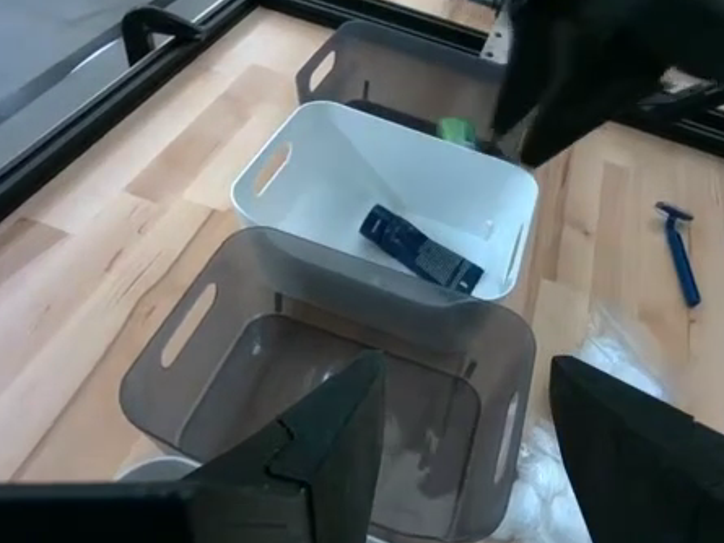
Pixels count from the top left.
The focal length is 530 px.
Q: What's the straight distance from the point at [28, 498] over to the brown tray at [189, 337] (inches)? Number only.
A: 11.3
Q: Quick one: depth of the point at [205, 330] (inches)? Number only.
A: 12.9
Q: Tell me how far into the scene the point at [597, 488] sits, measured from the camera. [inches] Number only.
A: 3.1
Q: Okay, the point at [187, 220] versus the brown tray at [189, 337]: which one's closer to the camera?
A: brown tray at [189, 337]
Q: How much distance separates the camera from the point at [477, 267] (inches)? Number only.
A: 16.6
